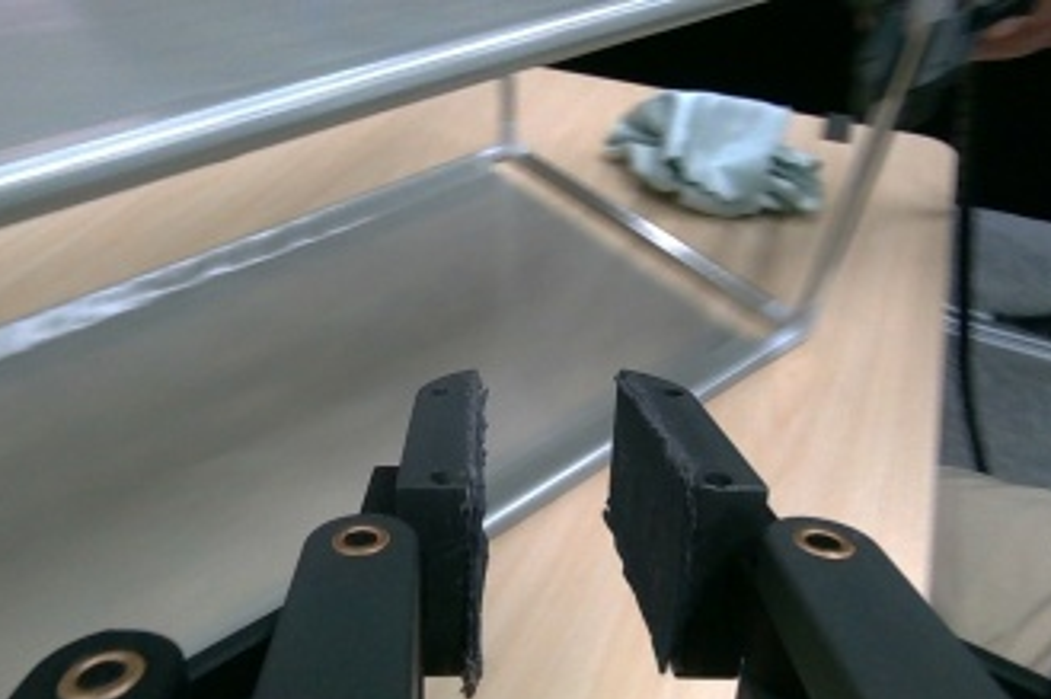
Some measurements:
Q1. The crumpled pale green cloth — how long is it? Reply in plain English.
A1. The longest visible dimension of the crumpled pale green cloth is 15.3 centimetres.

Q2. Looking at this photo, what's the depth of the crumpled pale green cloth? Reply in plain English.
A2. In camera coordinates, the crumpled pale green cloth has a depth of 48.2 centimetres.

